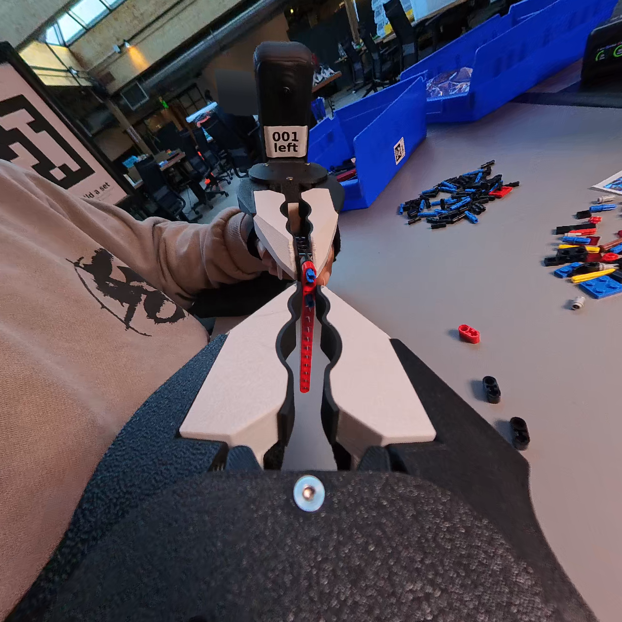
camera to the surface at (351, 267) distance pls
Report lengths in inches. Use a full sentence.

The surface at (351, 267) appears at a camera distance of 12.9 in.

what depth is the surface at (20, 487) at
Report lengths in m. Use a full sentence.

Measured from the camera, the surface at (20, 487) is 0.160 m away.

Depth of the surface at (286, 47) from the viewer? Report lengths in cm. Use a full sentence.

The surface at (286, 47) lies at roughly 19.2 cm from the camera.

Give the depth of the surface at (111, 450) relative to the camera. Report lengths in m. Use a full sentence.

The range from the camera to the surface at (111, 450) is 0.061 m.

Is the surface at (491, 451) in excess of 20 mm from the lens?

yep

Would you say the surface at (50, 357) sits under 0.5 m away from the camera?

yep

